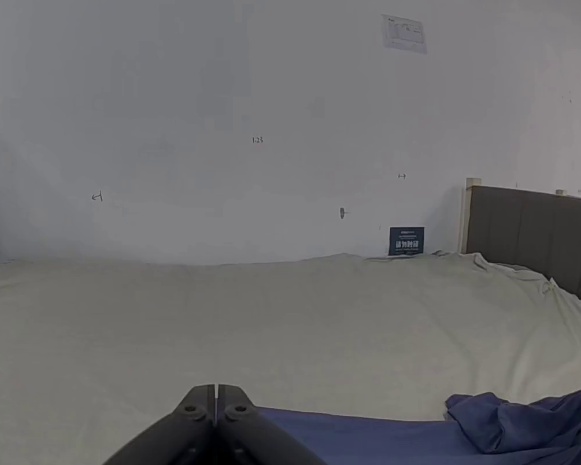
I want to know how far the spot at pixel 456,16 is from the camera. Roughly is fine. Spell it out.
One thousand two hundred seventy-nine millimetres
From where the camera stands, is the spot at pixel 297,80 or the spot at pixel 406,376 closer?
The spot at pixel 406,376
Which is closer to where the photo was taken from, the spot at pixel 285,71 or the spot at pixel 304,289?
The spot at pixel 304,289
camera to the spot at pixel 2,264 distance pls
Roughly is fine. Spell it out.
Nine hundred twenty-five millimetres
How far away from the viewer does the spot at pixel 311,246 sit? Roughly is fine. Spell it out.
One thousand three hundred fifteen millimetres
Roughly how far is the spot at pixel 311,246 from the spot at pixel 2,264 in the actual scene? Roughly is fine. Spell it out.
One thousand two hundred fifty-nine millimetres
